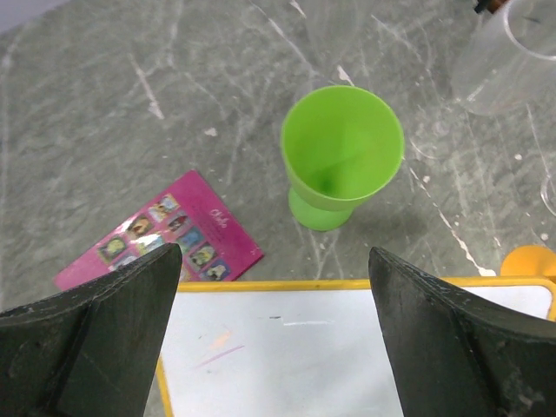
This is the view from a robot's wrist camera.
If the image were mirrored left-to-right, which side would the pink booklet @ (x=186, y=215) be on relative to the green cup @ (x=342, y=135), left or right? Right
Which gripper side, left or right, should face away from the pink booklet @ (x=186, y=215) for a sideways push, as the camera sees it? Right
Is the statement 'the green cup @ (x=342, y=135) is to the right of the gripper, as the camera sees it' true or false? True
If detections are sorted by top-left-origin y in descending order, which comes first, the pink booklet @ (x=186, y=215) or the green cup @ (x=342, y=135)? The pink booklet
